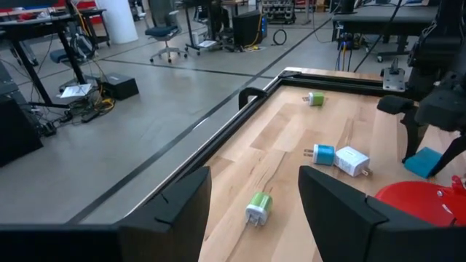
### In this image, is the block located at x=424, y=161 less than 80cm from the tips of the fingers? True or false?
true

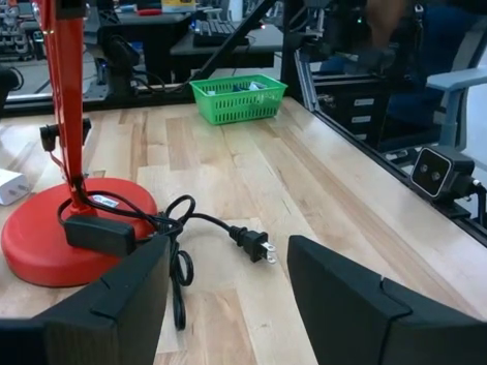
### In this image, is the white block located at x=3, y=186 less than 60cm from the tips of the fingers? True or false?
true

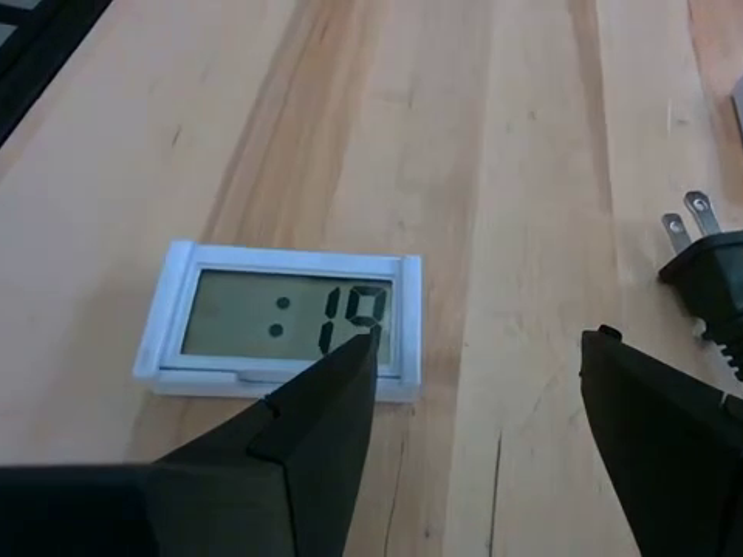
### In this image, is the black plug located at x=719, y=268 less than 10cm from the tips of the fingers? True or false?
true

